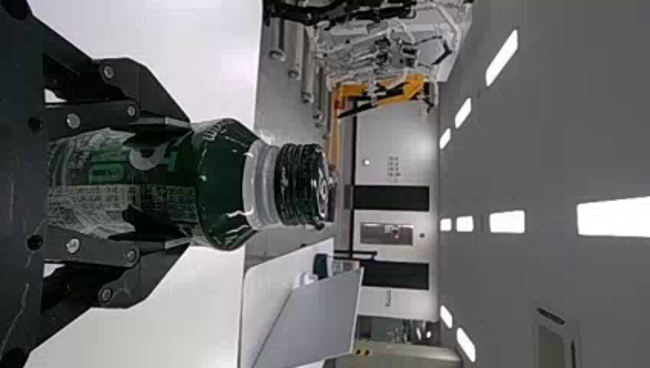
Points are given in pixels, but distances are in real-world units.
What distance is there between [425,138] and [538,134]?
4335 millimetres

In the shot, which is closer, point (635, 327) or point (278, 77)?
point (635, 327)

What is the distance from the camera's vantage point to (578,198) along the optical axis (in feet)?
9.614

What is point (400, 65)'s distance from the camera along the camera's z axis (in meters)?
3.599

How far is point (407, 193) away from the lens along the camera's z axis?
26.526ft

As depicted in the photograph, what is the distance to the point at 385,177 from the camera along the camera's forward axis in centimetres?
815.6

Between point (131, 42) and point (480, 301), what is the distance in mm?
6442

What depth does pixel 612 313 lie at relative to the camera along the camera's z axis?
8.053 ft

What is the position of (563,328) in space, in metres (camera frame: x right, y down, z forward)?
(2.225, 1.369, 3.071)

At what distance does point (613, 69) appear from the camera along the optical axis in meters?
2.534

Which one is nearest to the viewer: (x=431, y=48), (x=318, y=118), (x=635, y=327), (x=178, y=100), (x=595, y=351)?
(x=178, y=100)

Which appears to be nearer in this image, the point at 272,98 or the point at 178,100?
the point at 178,100

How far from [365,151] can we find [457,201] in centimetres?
243.8

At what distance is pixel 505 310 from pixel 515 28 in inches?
152.80

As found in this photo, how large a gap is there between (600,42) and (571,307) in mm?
2309

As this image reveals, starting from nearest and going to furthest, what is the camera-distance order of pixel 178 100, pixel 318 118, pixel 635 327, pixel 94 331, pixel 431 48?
pixel 94 331
pixel 178 100
pixel 635 327
pixel 431 48
pixel 318 118

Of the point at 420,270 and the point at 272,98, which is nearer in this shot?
the point at 272,98

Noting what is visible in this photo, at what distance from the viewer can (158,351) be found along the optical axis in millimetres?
248

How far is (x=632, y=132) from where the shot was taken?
2.315m

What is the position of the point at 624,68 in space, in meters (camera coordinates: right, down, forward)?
(2.204, -0.845, 2.423)

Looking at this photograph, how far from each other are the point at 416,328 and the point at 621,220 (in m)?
6.801

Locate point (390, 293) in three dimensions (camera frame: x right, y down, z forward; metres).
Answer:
(1.618, 2.776, 8.282)

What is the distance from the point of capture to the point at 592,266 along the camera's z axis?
2699 millimetres
